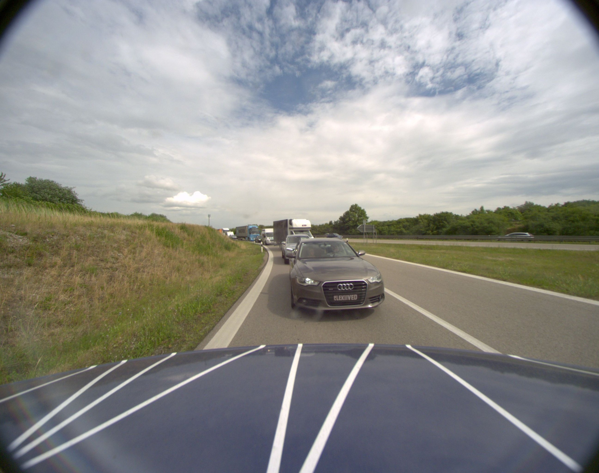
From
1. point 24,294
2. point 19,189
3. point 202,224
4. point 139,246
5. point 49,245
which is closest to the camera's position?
point 24,294

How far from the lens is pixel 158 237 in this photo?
41.9ft

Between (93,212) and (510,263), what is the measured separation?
49.9 m

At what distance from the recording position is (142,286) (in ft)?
23.1

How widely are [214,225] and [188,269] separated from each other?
28.3m

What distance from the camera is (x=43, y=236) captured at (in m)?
6.55

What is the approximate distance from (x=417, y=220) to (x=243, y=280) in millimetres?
64257

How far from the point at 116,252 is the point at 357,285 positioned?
9.42 metres

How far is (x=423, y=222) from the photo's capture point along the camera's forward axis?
54.8 meters

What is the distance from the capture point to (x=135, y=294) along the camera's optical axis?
22.1 ft

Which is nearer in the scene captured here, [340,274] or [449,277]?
[340,274]

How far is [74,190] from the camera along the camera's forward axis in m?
51.3

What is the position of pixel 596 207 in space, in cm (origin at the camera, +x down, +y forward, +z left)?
(-552, 3751, -5278)

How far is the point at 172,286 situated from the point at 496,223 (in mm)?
59432

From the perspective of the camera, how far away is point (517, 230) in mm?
41488

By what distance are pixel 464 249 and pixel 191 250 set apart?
2476cm

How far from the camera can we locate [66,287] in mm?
5475

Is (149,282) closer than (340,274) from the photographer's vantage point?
No

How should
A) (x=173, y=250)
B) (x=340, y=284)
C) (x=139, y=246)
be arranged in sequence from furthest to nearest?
(x=173, y=250)
(x=139, y=246)
(x=340, y=284)

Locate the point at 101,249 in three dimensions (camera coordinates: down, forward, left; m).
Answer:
(0.40, 7.82, 7.41)

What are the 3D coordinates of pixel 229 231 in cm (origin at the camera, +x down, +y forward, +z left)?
(-270, 7497, 2533)

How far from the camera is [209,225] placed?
3032 cm

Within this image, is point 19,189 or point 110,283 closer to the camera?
point 110,283
